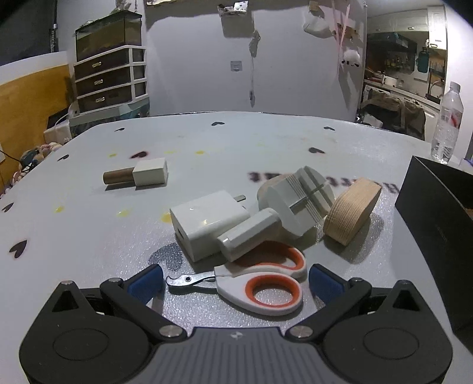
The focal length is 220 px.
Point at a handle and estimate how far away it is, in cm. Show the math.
Position in the image: (263, 226)
Opposite edges: (221, 250), (279, 217)
Apparent size = √((279 − 221)² + (250 − 217)²) = 67 px
Physical size ≈ 4.7 cm
Depth = focal length × physical size / apparent size = 220 × 4.7 / 67 = 15.4 cm
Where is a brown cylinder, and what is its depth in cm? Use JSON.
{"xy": [120, 175], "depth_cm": 24.0}
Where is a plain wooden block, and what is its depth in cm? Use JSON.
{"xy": [354, 206], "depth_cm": 15.4}
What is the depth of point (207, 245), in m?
0.153
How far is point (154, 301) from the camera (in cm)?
13.3
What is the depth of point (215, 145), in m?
0.343
